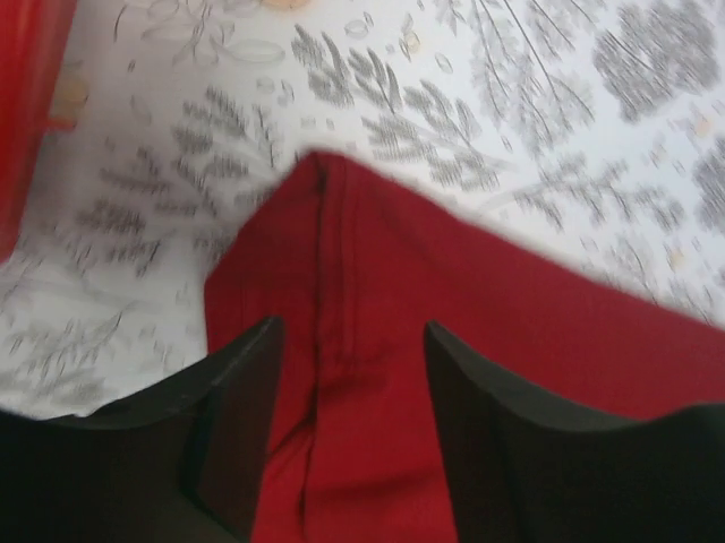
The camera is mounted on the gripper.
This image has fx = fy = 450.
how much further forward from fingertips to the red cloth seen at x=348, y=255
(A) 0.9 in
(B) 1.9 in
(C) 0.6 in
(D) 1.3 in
B
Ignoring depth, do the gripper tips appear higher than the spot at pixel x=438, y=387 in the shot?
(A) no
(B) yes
B
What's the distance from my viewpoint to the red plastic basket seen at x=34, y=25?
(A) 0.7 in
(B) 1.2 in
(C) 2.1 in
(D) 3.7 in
D
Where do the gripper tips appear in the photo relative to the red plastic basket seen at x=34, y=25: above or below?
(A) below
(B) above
A
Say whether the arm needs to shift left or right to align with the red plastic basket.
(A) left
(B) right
A
